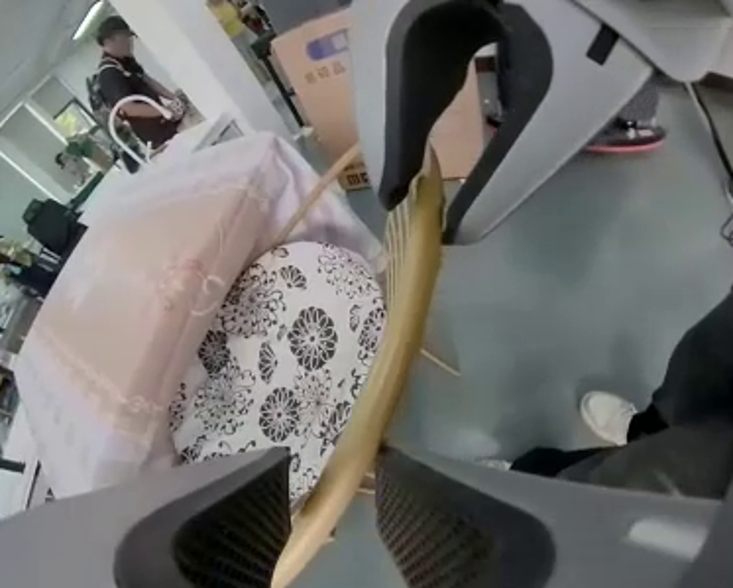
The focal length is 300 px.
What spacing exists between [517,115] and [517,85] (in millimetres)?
1175

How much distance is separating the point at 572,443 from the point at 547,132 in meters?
0.79

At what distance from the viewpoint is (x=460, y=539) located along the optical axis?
0.06 metres

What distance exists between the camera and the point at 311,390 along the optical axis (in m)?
0.39

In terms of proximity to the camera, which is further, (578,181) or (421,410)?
(578,181)

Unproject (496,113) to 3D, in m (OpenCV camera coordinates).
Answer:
(0.561, -0.766, 1.122)

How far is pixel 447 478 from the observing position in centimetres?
7.5

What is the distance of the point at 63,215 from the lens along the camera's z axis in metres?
2.36

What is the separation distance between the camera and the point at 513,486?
0.208 feet

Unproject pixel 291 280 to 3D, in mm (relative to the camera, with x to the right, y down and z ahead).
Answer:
(-120, -23, 469)

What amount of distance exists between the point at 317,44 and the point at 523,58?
67.7 cm

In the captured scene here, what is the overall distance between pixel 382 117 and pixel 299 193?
1.307 ft

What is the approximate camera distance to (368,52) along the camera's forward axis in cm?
10.1

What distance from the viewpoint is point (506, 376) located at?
73.4cm

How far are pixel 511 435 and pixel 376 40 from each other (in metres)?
0.80

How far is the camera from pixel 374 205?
4.026ft

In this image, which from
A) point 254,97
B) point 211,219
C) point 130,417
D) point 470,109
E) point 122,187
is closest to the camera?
point 130,417

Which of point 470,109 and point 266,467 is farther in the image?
point 470,109

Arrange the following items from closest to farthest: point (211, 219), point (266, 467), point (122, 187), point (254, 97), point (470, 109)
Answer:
point (266, 467), point (211, 219), point (122, 187), point (470, 109), point (254, 97)

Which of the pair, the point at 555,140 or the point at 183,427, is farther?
the point at 183,427

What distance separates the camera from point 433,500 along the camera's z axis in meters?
0.07

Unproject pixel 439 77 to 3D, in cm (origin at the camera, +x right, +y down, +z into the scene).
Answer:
(3.2, -9.2, 11.0)

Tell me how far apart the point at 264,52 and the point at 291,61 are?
1591 mm
